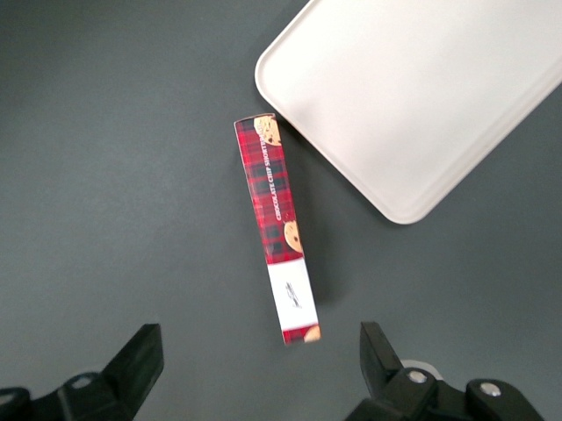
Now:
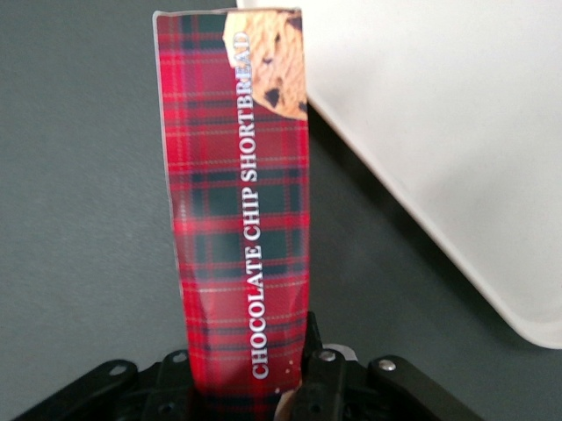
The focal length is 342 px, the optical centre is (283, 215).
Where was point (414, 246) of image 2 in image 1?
[339, 185]
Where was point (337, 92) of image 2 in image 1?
[300, 119]
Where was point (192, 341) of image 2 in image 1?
on the gripper
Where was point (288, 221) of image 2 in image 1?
[279, 174]
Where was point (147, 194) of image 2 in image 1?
[220, 169]
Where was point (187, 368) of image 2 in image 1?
on the gripper
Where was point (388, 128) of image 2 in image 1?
[323, 133]
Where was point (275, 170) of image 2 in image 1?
[275, 159]
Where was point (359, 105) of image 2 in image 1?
[310, 124]
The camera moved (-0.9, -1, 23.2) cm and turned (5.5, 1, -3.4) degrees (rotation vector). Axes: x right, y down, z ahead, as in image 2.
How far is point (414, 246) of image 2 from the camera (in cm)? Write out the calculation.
In image 1: (339, 185)
Lens distortion: small
Corrected for the turn = (339, 185) rotated by (-5.5, -1, 3.4) degrees = (333, 221)
Parallax in x = 333 - 414 = -81 px
Pixels from centre = 333 - 283 = 50 px
Depth = (focal length * move right - pixels from centre * move ahead) / parallax = (342 * (-0.9) - 50 * 23.2) / (-81) = (-307.8 - 1160) / (-81) = -1467.8 / (-81) = 18.1 cm
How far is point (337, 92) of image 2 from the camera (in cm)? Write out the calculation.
In image 1: (300, 119)
Lens distortion: small
Corrected for the turn = (300, 119) rotated by (-5.5, -1, 3.4) degrees = (298, 155)
Parallax in y = 155 - 92 = 63 px
Pixels from centre = 155 - 215 = -60 px
Depth = (focal length * move down - pixels from centre * move ahead) / parallax = (342 * (-1) - (-60) * 23.2) / 63 = (-342 - (-1392)) / 63 = 1050 / 63 = 16.7 cm
